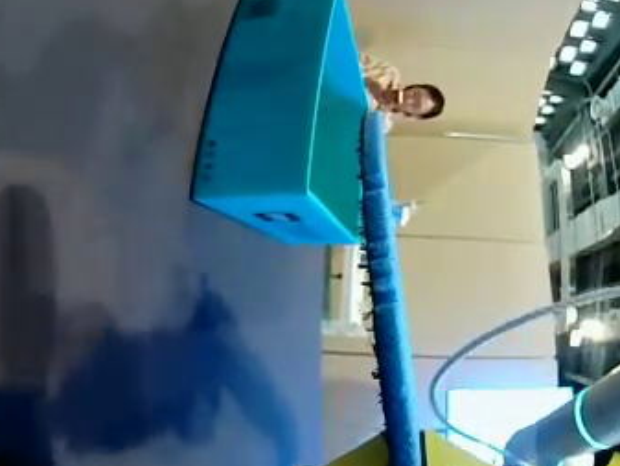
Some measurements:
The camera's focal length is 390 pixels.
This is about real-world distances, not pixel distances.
How far does point [370, 48] sit from point [297, 216]?
2.17 m.
Next: point [473, 4] or point [370, 48], which is closer to the camera?
Point [473, 4].
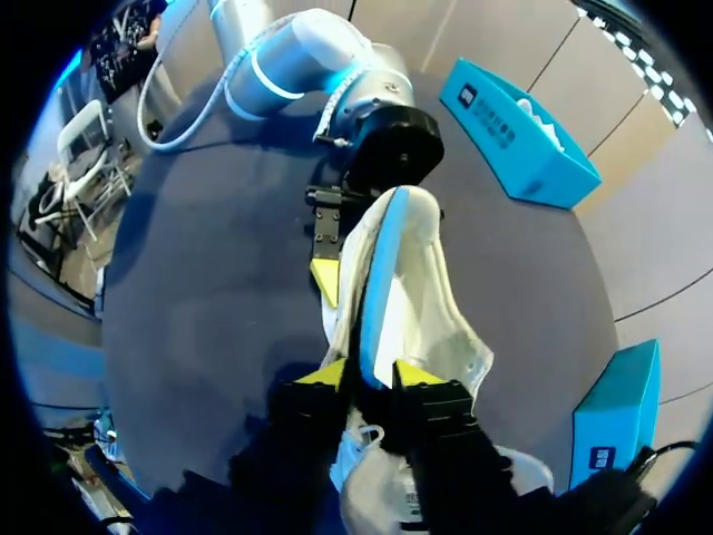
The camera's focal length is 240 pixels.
How far does point [292, 251] sit from point [525, 322]?
0.31 m.
Next: point [292, 251] or point [482, 99], which is closer to the camera?
Point [292, 251].
